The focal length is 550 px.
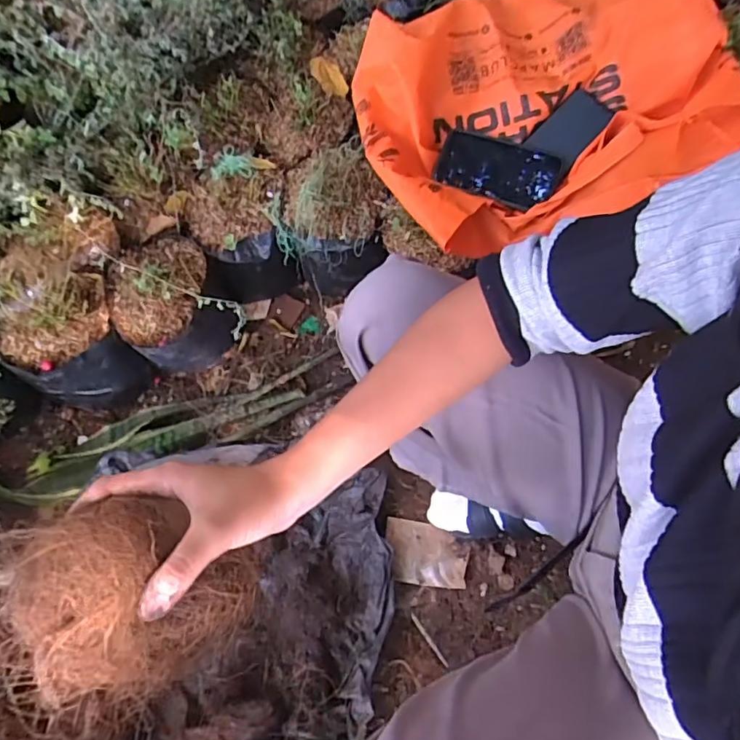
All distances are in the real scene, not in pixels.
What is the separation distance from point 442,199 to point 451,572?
0.46 metres

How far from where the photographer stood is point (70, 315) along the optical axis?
0.72m

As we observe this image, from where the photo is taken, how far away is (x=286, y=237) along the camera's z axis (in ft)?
2.35

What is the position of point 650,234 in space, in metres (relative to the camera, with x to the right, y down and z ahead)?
(0.147, -0.071, 0.281)

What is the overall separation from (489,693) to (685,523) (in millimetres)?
241

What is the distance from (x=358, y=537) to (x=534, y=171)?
1.684 ft

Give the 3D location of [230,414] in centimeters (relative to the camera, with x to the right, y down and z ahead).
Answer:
(-20.1, 6.4, 80.2)

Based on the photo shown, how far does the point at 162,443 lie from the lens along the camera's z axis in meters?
0.80

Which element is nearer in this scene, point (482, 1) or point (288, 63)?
point (482, 1)

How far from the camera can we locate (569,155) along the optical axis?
64.4 centimetres

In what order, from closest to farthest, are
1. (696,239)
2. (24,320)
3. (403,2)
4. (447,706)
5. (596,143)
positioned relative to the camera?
(696,239) < (447,706) < (596,143) < (24,320) < (403,2)

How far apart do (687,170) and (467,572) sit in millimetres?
551

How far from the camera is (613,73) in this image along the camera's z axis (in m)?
0.62

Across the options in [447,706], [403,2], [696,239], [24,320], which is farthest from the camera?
[403,2]

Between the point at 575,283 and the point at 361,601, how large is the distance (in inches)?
21.54

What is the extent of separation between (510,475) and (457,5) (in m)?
0.55

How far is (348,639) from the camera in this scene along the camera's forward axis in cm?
69.8

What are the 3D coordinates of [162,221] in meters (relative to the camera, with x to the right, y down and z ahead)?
(-0.285, -0.205, 0.759)

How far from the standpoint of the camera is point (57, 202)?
27.76 inches

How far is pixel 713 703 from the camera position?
0.21 meters

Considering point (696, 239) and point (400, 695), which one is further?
point (400, 695)

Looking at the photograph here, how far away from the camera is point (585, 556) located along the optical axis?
0.46 meters
